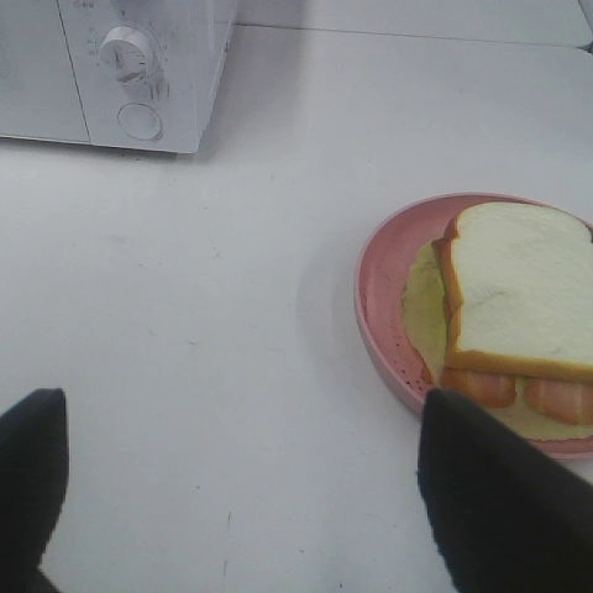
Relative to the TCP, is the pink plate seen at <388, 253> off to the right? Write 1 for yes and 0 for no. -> 1
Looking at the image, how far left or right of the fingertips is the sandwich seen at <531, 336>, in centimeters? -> right: 17.3 cm
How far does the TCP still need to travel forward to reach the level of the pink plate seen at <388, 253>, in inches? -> about 12.7 in
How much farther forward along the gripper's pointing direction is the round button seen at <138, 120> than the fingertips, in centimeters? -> about 41.3 cm
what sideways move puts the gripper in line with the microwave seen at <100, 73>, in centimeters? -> left: 10.3 cm
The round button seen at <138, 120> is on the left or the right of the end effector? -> left
